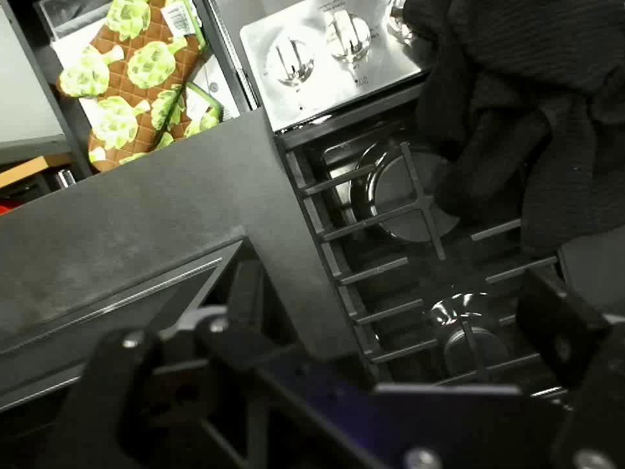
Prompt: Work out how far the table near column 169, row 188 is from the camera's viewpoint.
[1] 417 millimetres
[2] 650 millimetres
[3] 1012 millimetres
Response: 2

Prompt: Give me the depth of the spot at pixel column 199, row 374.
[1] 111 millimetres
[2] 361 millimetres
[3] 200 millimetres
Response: 1

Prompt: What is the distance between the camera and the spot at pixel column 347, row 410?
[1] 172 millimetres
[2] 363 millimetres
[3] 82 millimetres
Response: 3

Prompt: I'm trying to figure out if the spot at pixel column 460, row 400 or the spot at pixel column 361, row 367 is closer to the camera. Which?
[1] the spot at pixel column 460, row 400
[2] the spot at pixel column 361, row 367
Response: 1

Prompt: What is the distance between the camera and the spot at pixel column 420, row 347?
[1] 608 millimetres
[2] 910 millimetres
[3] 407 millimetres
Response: 1

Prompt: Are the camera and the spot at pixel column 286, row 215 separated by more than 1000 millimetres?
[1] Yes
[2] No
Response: 2

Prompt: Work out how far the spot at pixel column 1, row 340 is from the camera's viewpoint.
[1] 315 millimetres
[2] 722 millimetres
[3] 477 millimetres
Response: 2

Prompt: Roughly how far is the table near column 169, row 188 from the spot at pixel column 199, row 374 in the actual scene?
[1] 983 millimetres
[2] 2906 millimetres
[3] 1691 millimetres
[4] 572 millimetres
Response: 4

